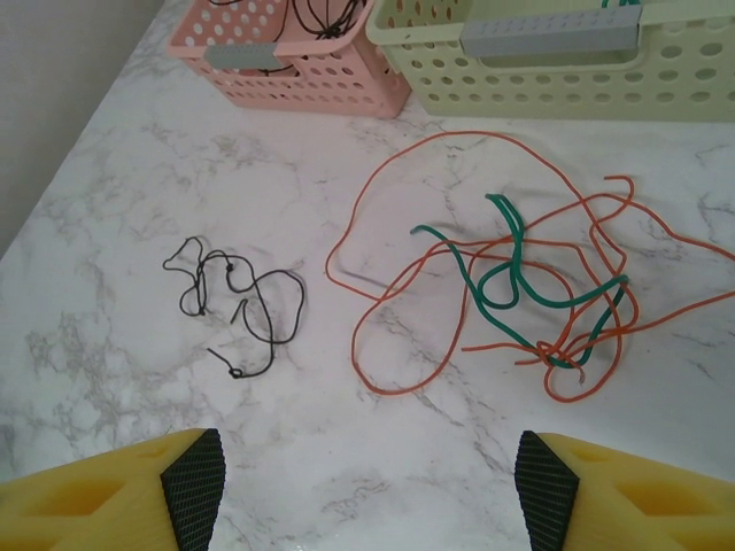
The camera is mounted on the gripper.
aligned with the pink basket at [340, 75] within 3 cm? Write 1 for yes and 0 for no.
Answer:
0
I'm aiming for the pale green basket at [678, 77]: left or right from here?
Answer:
right
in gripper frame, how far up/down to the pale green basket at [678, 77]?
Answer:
up by 6.6 cm
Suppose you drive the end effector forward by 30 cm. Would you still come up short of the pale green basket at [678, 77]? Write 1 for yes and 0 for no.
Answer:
0
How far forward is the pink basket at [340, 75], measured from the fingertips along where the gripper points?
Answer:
27.4 cm
